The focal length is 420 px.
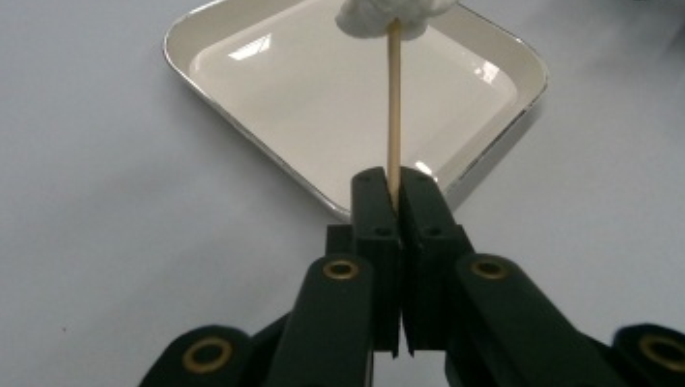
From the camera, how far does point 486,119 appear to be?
211 millimetres

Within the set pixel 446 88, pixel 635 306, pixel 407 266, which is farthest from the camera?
pixel 446 88

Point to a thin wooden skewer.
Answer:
(395, 99)

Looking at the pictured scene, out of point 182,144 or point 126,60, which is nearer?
point 182,144

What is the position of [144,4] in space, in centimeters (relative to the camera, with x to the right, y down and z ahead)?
(-11.2, -10.6, 23.2)

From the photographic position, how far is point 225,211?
6.59 inches

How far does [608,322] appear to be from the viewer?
0.161m

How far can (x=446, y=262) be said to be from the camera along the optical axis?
72 mm

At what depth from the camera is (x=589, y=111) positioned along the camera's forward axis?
22.7 centimetres

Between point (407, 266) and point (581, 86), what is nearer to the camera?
point (407, 266)

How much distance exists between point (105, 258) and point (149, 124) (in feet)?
0.211

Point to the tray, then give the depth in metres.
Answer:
(322, 91), 0.207 metres

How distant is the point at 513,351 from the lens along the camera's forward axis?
0.050 meters

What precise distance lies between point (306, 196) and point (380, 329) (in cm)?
10.7

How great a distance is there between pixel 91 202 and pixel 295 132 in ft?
0.285

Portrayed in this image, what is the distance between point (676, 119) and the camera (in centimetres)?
23.2

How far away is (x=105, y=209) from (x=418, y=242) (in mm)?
137

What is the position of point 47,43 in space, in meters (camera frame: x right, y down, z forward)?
(-0.148, -0.075, 0.207)

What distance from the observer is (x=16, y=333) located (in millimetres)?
135
